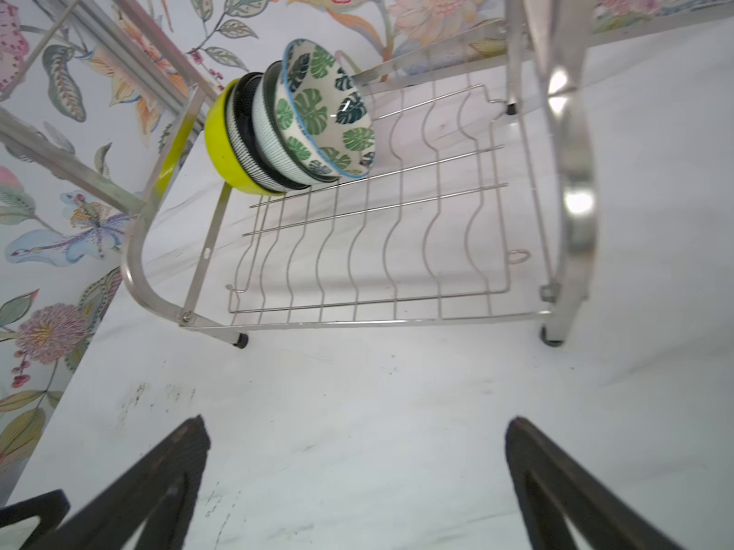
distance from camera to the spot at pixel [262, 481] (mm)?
285 mm
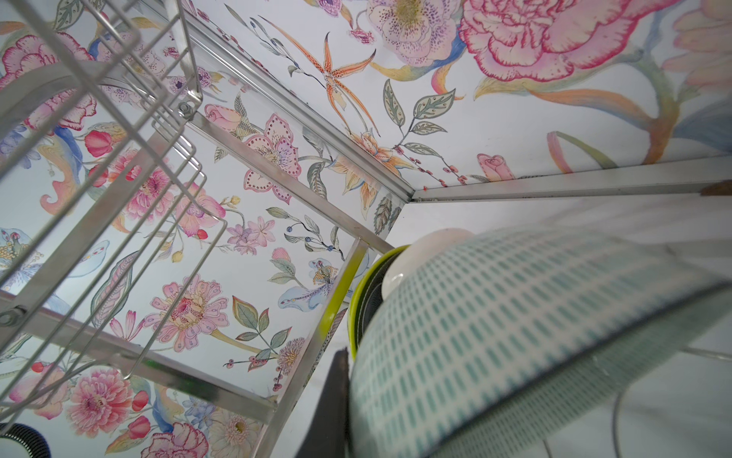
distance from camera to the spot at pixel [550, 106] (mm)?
245 mm
